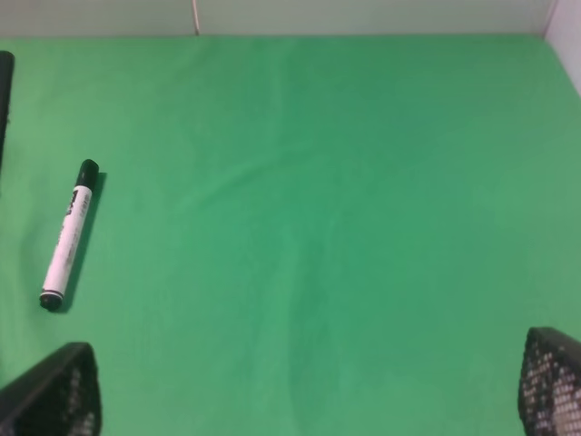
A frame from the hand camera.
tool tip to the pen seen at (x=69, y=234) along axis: 0.302 meters
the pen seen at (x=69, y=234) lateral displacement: left 0.177 meters
